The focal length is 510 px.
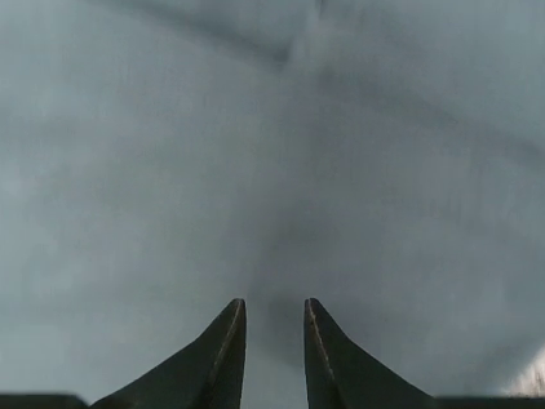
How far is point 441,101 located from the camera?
15.4 centimetres

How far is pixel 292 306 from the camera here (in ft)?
0.585

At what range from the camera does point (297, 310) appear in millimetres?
178

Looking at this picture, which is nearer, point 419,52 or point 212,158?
point 419,52

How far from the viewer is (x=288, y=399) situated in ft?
0.611

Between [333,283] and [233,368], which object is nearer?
[233,368]

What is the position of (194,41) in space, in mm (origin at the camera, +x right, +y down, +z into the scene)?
(-25, -52, 167)

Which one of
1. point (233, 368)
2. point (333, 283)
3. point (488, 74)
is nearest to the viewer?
point (233, 368)

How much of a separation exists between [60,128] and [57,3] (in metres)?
0.041

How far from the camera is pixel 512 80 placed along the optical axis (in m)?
0.149

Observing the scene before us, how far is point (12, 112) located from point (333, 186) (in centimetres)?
12.0

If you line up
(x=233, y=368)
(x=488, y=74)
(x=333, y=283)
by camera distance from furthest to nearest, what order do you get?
(x=333, y=283)
(x=488, y=74)
(x=233, y=368)

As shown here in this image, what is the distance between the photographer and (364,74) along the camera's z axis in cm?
15.7

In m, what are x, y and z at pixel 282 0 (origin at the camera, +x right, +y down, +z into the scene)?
(0.003, -0.062, 0.159)

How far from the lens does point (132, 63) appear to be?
0.570ft

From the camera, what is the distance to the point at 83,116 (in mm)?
182

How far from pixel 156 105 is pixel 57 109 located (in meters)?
0.038

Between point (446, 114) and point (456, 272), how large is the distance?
0.051 meters

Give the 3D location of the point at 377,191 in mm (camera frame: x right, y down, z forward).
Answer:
(34, -4, 164)

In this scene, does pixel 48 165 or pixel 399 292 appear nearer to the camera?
pixel 399 292

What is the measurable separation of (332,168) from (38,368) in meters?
0.149

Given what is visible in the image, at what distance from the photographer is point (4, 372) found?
8.42 inches
